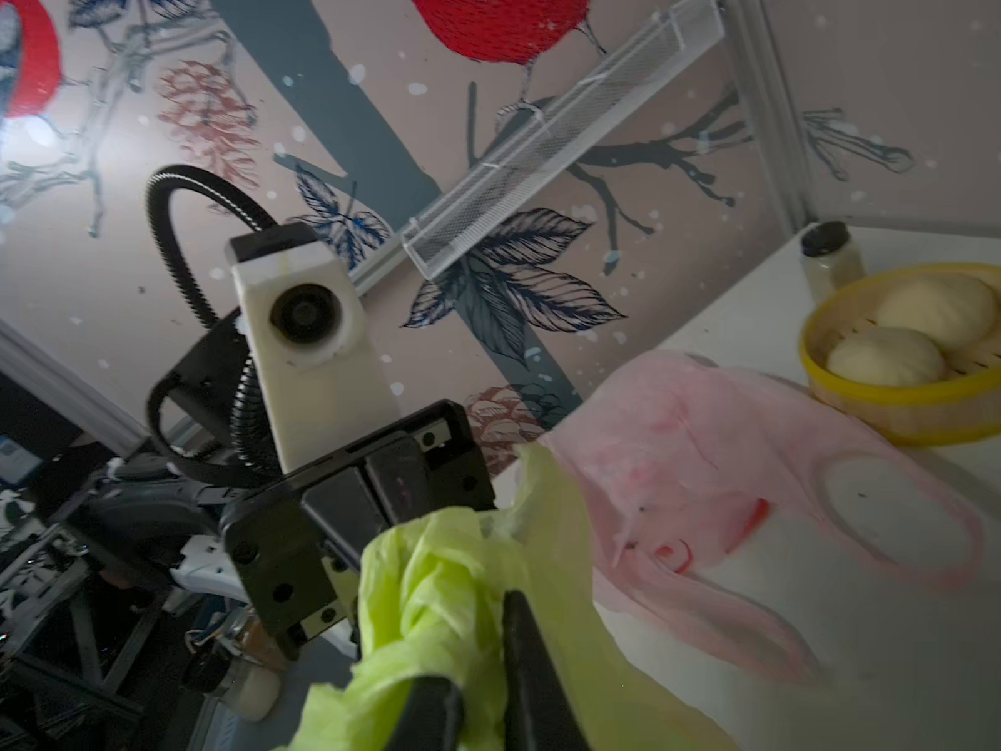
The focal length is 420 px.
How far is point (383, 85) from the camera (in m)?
0.546
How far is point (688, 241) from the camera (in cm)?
70.0
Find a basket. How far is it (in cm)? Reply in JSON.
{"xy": [934, 420], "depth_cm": 35.0}
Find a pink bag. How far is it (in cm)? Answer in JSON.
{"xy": [688, 447], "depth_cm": 49.7}
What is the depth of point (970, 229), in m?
0.514
